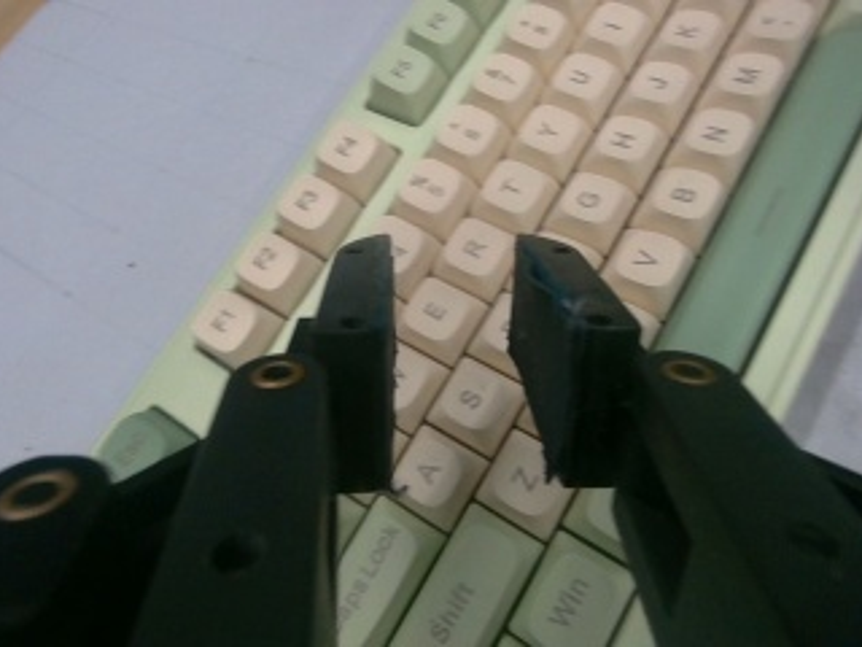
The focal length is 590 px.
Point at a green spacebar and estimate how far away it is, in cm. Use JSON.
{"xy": [717, 316], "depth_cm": 12.6}
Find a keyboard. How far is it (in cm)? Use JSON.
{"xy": [677, 133], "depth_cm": 14.9}
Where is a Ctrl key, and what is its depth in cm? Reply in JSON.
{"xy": [391, 548], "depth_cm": 12.3}
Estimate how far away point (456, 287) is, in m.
0.145
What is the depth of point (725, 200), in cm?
13.9
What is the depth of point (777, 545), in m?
0.052
